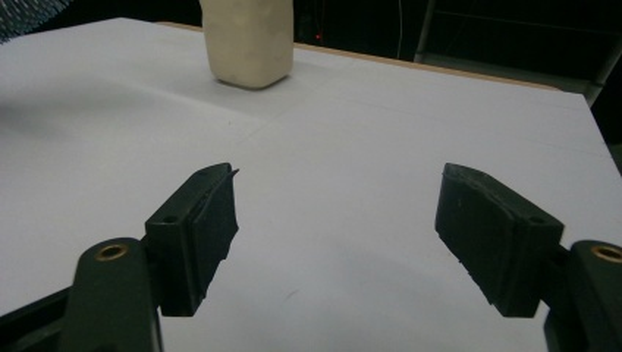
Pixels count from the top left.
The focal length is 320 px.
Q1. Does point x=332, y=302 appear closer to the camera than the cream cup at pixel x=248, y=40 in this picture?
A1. yes

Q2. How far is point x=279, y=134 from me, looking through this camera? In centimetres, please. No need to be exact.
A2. approximately 28 cm

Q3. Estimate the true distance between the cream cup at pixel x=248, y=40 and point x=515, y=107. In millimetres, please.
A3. approximately 291 mm

